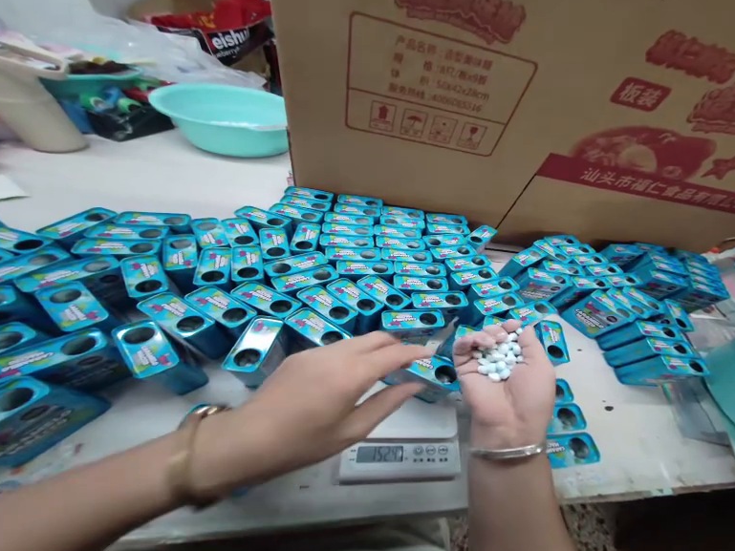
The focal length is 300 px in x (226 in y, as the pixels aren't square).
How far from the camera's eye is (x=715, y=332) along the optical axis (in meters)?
0.460

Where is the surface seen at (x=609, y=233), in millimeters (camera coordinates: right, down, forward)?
(539, -126, 567)

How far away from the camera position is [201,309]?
0.386 m

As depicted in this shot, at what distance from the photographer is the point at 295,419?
164 mm

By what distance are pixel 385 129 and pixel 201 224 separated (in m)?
0.332

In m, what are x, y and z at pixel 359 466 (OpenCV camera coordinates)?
(-0.005, 0.270, 0.323)

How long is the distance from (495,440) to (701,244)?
0.836 m

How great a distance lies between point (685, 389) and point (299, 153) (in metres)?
0.864

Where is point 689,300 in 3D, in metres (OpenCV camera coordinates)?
(0.688, 0.073, 0.509)

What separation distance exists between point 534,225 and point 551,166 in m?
0.186

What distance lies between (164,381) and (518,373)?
38.1 centimetres

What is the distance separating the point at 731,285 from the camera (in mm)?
571

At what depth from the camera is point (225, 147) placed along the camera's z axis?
2.590ft

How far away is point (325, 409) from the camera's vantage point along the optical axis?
0.165 m

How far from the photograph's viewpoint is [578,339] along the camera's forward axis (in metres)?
0.476

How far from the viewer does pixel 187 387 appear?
390 mm

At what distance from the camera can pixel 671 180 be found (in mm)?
441

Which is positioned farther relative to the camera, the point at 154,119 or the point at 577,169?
the point at 154,119

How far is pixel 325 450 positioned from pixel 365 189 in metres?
0.533
